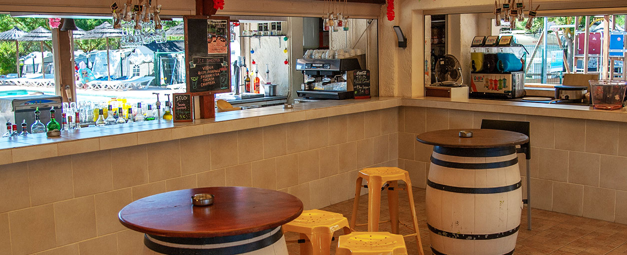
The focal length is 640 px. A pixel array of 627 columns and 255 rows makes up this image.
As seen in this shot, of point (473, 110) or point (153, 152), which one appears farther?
point (473, 110)

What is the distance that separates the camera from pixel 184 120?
17.0 ft

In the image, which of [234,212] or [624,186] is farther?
[624,186]

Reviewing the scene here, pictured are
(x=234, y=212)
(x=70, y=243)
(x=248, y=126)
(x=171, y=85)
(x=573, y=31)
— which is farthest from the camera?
(x=573, y=31)

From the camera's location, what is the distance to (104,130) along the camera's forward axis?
15.3ft

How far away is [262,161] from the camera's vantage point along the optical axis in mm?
5662

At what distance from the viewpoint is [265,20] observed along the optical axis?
6.94m

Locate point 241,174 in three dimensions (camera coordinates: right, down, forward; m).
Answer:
(-0.61, 0.40, 5.46)

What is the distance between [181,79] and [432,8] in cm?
306

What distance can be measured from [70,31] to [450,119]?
3859 mm

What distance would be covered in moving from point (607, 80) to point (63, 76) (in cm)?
507

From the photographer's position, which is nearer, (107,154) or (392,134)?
(107,154)

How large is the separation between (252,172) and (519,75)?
133 inches

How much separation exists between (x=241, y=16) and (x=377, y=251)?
3.39 m

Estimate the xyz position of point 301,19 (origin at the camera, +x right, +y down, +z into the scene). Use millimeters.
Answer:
(-142, -1334, 8000)

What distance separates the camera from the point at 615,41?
10511mm

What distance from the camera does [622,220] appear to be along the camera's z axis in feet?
18.2

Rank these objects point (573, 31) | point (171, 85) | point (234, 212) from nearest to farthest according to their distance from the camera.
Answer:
point (234, 212) < point (171, 85) < point (573, 31)

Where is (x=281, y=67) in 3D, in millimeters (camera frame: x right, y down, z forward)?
(-411, -767, 8334)

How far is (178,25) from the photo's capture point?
6474 mm

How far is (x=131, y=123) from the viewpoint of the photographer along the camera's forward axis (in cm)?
506

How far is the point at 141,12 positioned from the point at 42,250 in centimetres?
166

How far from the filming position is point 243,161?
548 cm
